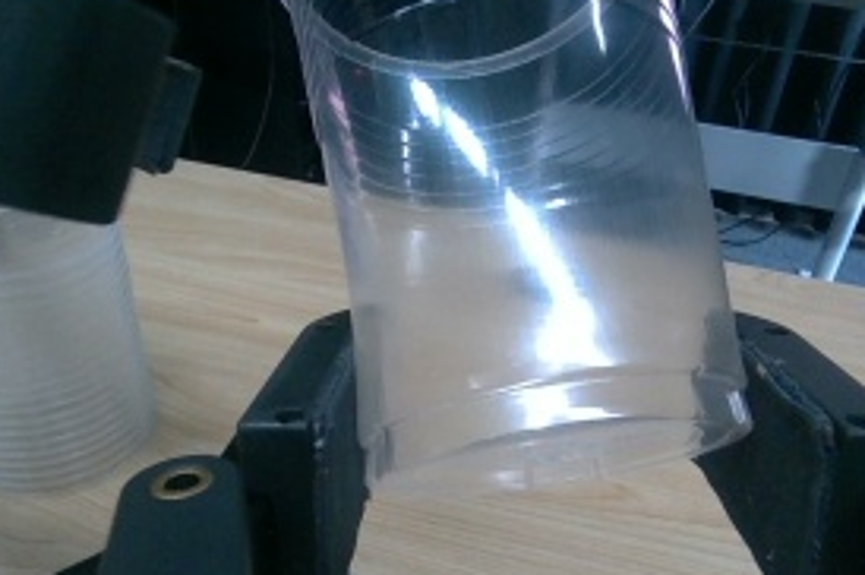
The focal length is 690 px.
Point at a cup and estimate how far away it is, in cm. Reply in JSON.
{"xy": [550, 371], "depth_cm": 7.0}
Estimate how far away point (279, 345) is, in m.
0.348
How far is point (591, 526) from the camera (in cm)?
26.6
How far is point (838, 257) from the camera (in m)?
1.629
